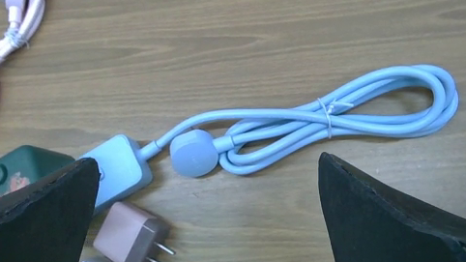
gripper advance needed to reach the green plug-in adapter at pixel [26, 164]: 0.06m
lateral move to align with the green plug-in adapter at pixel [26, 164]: 0.12m to the left
